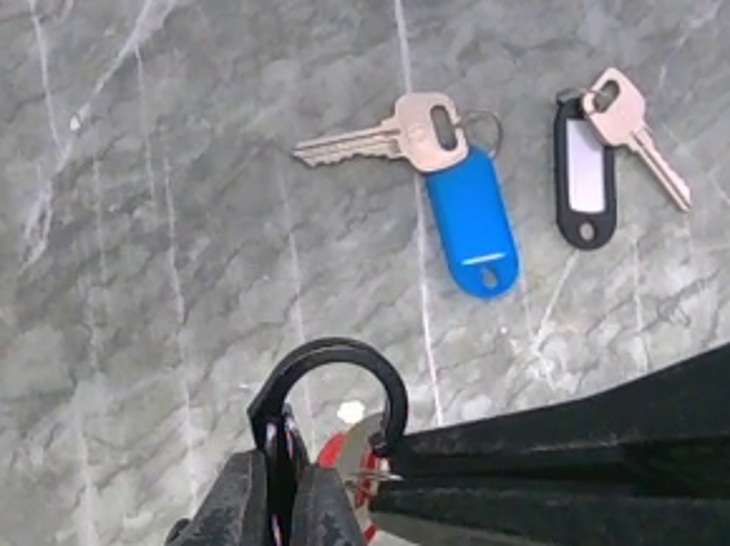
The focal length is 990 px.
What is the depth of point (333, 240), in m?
0.286
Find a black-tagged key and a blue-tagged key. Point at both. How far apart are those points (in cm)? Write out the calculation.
Black-tagged key: pixel (582, 164), depth ≈ 31.1 cm
Blue-tagged key: pixel (421, 134), depth ≈ 29.4 cm
Offset across the image ≈ 5.3 cm
Depth offset = 31.1 - 29.4 = 1.7 cm
Straight-line distance = √(offset across the image² + depth offset²) = √(5.3² + 1.7²) = 5.6 cm
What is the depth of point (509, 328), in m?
0.303
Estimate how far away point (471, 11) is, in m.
0.304
